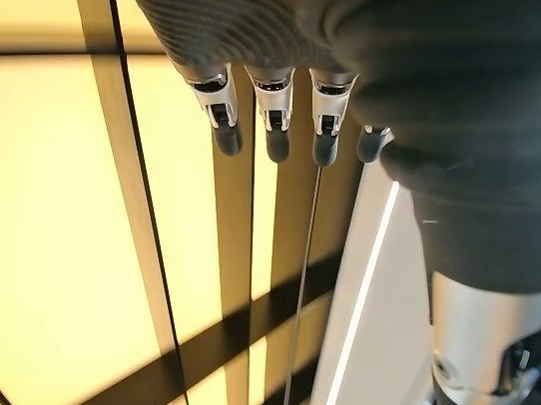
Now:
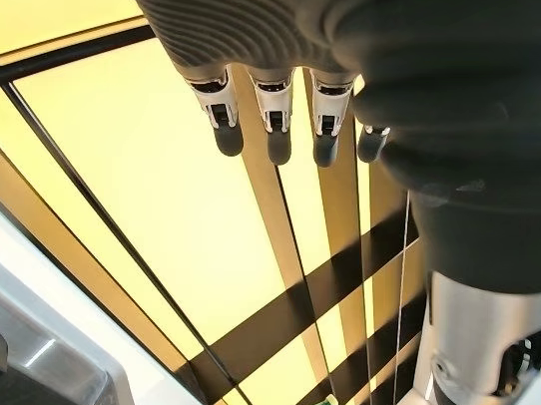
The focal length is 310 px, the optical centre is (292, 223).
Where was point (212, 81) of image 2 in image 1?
on the gripper
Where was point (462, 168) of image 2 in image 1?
on the gripper
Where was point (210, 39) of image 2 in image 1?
on the gripper
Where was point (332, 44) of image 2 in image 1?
on the gripper
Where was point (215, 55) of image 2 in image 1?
on the gripper
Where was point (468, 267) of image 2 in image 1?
on the gripper
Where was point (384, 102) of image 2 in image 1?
on the gripper
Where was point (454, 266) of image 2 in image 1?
on the gripper
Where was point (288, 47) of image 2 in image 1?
on the gripper
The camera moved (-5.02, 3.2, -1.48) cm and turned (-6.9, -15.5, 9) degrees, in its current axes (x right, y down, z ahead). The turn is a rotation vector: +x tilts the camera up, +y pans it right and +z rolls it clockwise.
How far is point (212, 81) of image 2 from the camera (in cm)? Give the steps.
Same point in image 1: it moves with the camera, so can't triangulate
Depth by eye ≈ 10.3 cm
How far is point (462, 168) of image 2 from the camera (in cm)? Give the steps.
Same point in image 1: it moves with the camera, so can't triangulate
Depth by eye ≈ 5.0 cm
